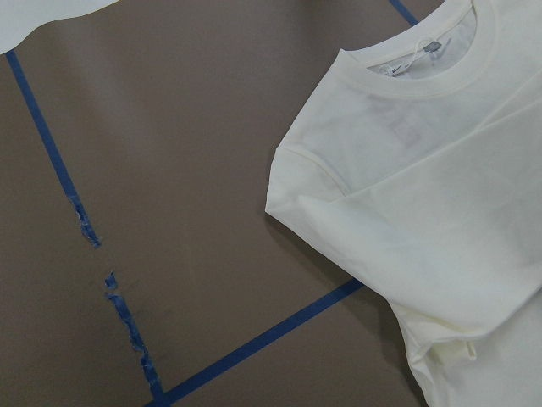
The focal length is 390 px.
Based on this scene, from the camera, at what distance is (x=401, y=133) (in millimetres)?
384

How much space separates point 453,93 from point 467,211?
0.126 metres

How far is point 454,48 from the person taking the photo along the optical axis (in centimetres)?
41.5

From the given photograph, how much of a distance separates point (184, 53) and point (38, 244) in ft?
0.789

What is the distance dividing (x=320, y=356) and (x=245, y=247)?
0.365 feet

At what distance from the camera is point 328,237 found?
34.1cm

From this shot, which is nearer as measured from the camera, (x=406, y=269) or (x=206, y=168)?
(x=406, y=269)

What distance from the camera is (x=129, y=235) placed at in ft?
1.177

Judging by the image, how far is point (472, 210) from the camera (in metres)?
0.354

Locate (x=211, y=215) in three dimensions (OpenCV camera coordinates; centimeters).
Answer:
(-5.5, 0.9, 36.3)

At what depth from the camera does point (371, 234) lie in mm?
342

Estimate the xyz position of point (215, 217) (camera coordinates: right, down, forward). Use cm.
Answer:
(-5.1, 1.1, 36.2)

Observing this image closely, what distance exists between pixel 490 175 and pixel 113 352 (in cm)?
36.8

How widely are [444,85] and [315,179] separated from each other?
0.170 m

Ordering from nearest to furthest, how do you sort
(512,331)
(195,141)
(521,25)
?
(512,331)
(195,141)
(521,25)

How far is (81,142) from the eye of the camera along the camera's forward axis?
1.284 ft

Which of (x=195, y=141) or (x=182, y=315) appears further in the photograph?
(x=195, y=141)

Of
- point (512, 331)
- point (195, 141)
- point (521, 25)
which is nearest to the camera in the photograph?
point (512, 331)

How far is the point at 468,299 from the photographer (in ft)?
1.041

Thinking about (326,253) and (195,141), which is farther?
(195,141)

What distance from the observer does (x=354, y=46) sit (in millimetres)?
422

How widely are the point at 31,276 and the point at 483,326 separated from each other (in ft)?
1.250

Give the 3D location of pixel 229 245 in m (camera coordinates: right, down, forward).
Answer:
(-0.037, 0.036, 0.353)
